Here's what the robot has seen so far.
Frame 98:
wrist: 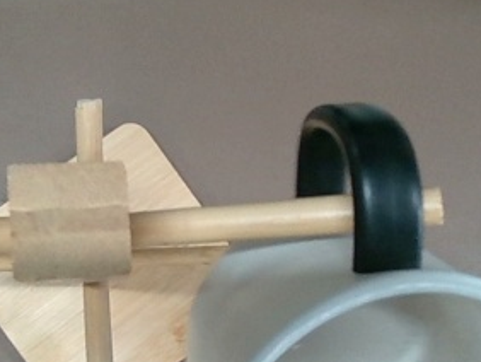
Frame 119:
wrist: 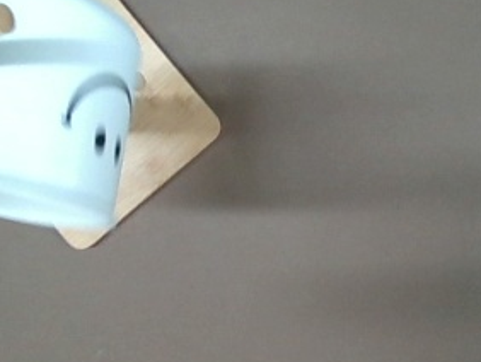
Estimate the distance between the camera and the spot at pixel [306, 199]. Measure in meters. 0.532 m
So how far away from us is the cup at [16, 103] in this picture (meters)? 0.247 m
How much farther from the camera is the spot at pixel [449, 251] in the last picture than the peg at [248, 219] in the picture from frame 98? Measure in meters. 0.350 m
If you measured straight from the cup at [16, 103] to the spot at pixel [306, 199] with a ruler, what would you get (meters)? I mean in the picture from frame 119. 0.319 m
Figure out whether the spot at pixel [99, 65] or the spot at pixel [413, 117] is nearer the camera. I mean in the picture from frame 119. the spot at pixel [99, 65]
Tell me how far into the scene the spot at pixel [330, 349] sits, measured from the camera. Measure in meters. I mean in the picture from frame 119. 0.534 m
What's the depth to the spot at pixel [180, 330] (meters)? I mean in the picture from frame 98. 0.462 m
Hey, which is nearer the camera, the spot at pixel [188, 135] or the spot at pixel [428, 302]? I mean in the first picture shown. the spot at pixel [428, 302]
